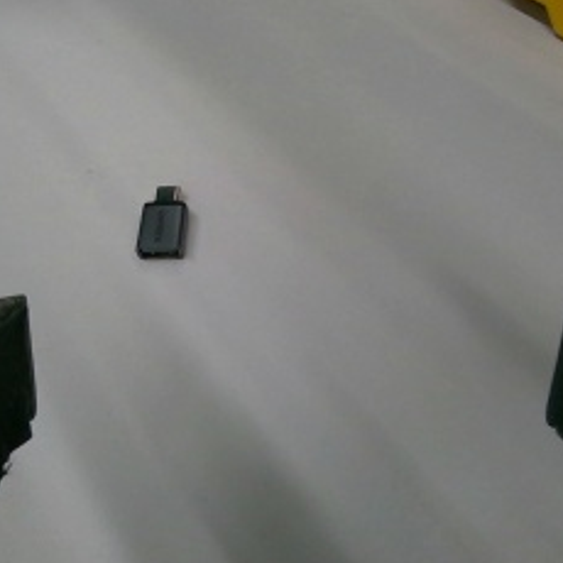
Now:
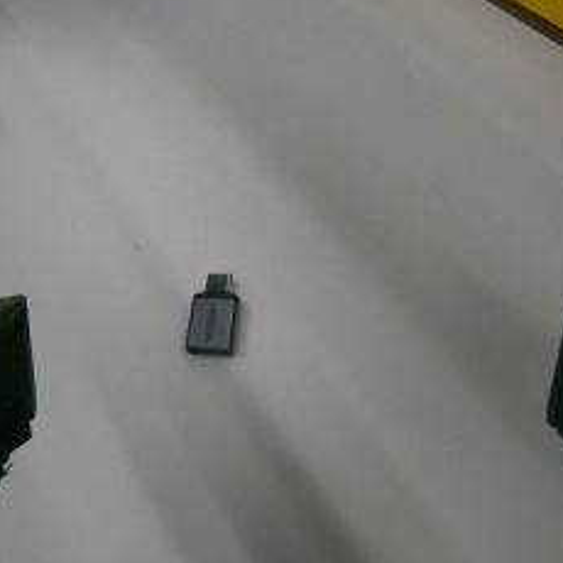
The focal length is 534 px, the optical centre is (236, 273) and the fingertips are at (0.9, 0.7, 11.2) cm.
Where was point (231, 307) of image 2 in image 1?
[179, 212]
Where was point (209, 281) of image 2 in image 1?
[159, 192]
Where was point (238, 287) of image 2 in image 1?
[187, 198]
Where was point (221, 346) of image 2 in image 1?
[170, 247]
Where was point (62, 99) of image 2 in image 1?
[12, 47]
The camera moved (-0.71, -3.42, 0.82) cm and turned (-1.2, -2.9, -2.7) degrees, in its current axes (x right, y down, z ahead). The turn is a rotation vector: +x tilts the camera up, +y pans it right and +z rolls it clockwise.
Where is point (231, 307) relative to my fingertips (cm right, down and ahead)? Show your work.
Same point in image 1: (179, 212)
Lens distortion: small
With the camera's turn undone = (179, 212) rotated by (1.2, 2.9, 2.7) degrees = (209, 199)
Disparity in y = 199 - 307 = -108 px
Pixels from centre = 199 - 273 = -74 px
Depth = (focal length * move down - pixels from centre * move ahead) / disparity = (534 * (-3.42) - (-74) * 0.82) / (-108) = (-1826.28 - (-60.68)) / (-108) = -1765.6 / (-108) = 16.3 cm
Right of the camera = (x - centre x) * depth / focal length = (231 - 236) * 16.3 / 534 = -0.2 cm
Down from the camera = (y - centre y) * depth / focal length = (307 - 273) * 16.3 / 534 = 1.0 cm
From the fingertips = (right, down, depth) - fingertips = (-0.2, 1.0, 16.3) - (0.9, 0.7, 11.2) = (-1.1, 0.3, 5.1) cm
If I closed now, would that point be between the fingertips? no
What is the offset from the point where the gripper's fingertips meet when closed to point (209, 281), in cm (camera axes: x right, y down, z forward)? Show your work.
Same point in image 1: (159, 192)
Lens distortion: small
With the camera's turn undone = (159, 192) rotated by (1.2, 2.9, 2.7) degrees = (190, 178)
Disparity in y = 178 - 281 = -103 px
Pixels from centre = 178 - 273 = -95 px
Depth = (focal length * move down - pixels from centre * move ahead) / disparity = (534 * (-3.42) - (-95) * 0.82) / (-103) = (-1826.28 - (-77.9)) / (-103) = -1748.38 / (-103) = 17.0 cm
Right of the camera = (x - centre x) * depth / focal length = (209 - 236) * 17.0 / 534 = -0.9 cm
Down from the camera = (y - centre y) * depth / focal length = (281 - 273) * 17.0 / 534 = 0.3 cm
From the fingertips = (right, down, depth) - fingertips = (-0.9, 0.3, 17.0) - (0.9, 0.7, 11.2) = (-1.8, -0.4, 5.8) cm
If I closed now, would that point be between the fingertips? no
